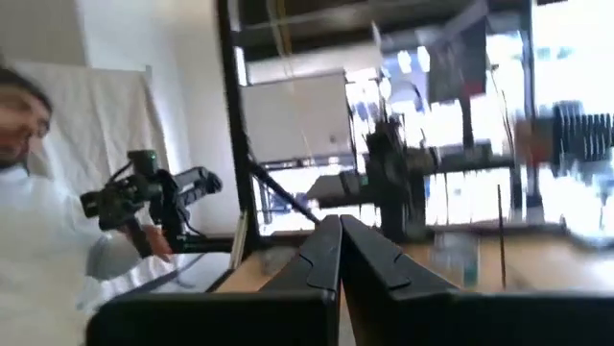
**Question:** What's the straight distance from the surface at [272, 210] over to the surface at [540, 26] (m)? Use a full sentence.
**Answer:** The direct distance between the surface at [272, 210] and the surface at [540, 26] works out to 1.63 m.

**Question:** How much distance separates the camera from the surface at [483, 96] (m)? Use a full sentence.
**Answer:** From where the picture was taken, the surface at [483, 96] is about 1.23 m away.

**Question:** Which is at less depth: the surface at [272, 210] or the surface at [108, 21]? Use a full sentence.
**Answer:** The surface at [272, 210] and the surface at [108, 21] differ in depth, and the closer of them is the surface at [272, 210].

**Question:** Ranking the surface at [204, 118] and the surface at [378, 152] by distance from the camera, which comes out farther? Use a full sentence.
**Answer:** From the camera's viewpoint, the farther of the surface at [204, 118] and the surface at [378, 152] is the surface at [204, 118].

